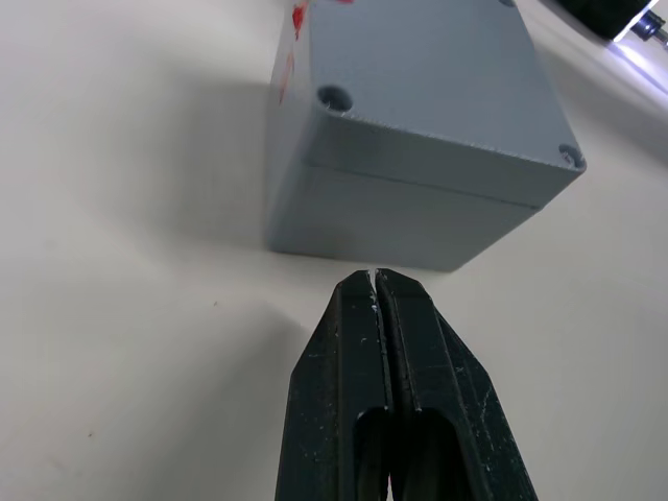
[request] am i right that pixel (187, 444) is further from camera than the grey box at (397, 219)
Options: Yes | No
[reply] No
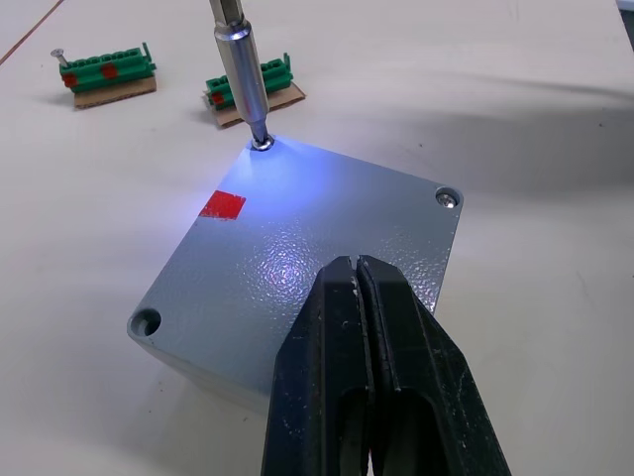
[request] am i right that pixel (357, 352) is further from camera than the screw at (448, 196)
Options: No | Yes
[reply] No
